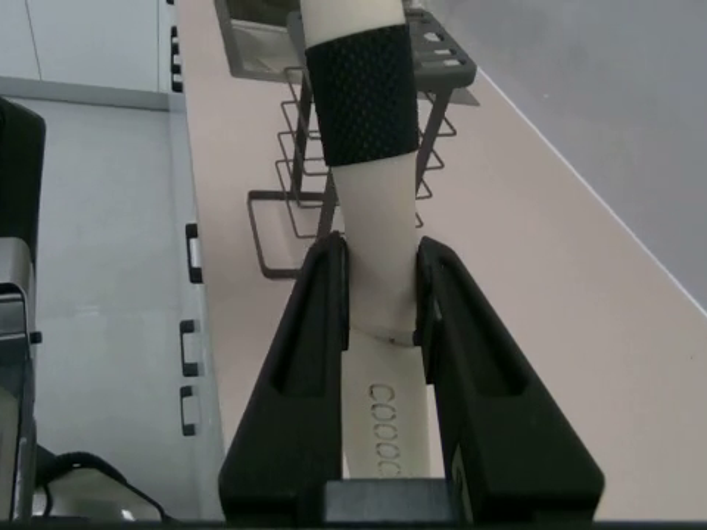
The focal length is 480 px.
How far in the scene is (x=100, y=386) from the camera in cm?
113.9

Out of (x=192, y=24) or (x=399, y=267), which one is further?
(x=192, y=24)

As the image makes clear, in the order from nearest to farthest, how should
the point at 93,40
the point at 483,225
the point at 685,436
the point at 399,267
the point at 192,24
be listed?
the point at 399,267 → the point at 685,436 → the point at 483,225 → the point at 192,24 → the point at 93,40

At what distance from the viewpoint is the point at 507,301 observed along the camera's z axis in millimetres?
445

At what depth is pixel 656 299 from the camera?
484 mm

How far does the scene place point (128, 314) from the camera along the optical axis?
1.277 metres

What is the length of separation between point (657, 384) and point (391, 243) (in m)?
0.407

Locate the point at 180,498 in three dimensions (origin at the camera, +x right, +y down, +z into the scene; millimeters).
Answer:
(-367, 496, 1011)

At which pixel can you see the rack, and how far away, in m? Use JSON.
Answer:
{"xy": [447, 61], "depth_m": 0.329}

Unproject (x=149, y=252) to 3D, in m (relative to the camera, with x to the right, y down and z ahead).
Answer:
(-0.608, -0.037, 1.424)

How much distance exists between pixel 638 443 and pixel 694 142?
434 mm

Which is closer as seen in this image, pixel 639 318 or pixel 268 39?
pixel 639 318

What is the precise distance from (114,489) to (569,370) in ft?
2.681

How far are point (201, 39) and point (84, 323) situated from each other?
0.889 metres

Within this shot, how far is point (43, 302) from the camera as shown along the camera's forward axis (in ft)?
4.170

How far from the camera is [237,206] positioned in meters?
0.463

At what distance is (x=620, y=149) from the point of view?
26.81 inches

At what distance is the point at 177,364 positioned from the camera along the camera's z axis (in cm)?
120.3
